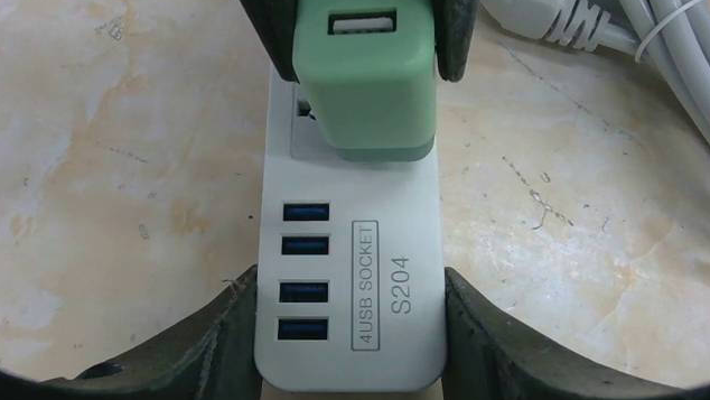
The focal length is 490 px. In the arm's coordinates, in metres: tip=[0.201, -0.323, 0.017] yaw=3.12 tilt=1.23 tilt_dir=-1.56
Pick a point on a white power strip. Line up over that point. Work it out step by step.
White power strip: pixel (349, 298)
Going straight down, the gripper lands at: (352, 280)
Error right in the picture ≈ 0.002 m
Error up in the picture ≈ -0.010 m
Picture right, in the arm's axes = (cos(yaw), sin(yaw)) = (cos(3.12), sin(3.12)) = (-1.000, 0.022)
Picture up, in the arm's axes = (-sin(yaw), cos(yaw)) = (-0.022, -1.000)
Move = error right * picture right + error up * picture up = 0.002 * (-1.000, 0.022) + (-0.010) * (-0.022, -1.000) = (-0.002, 0.010) m
Target = tip + move = (0.201, -0.323) + (-0.002, 0.010) = (0.199, -0.313) m
Distance to move = sqrt((-0.002)^2 + 0.010^2) = 0.010 m
Lined up to begin with (within 0.02 m)? 0.010 < 0.02, so yes
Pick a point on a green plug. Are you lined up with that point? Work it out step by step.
Green plug: pixel (363, 48)
Going straight down, the gripper lands at: (352, 280)
Error right in the picture ≈ 0.010 m
Error up in the picture ≈ 0.023 m
Picture right, in the arm's axes = (cos(yaw), sin(yaw)) = (cos(3.12), sin(3.12)) = (-1.000, 0.022)
Picture up, in the arm's axes = (-sin(yaw), cos(yaw)) = (-0.022, -1.000)
Move = error right * picture right + error up * picture up = 0.010 * (-1.000, 0.022) + 0.023 * (-0.022, -1.000) = (-0.011, -0.023) m
Target = tip + move = (0.201, -0.323) + (-0.011, -0.023) = (0.190, -0.346) m
Distance to move = sqrt((-0.011)^2 + (-0.023)^2) = 0.025 m
Lined up (within 0.02 m)? 0.025 >= 0.02, so no
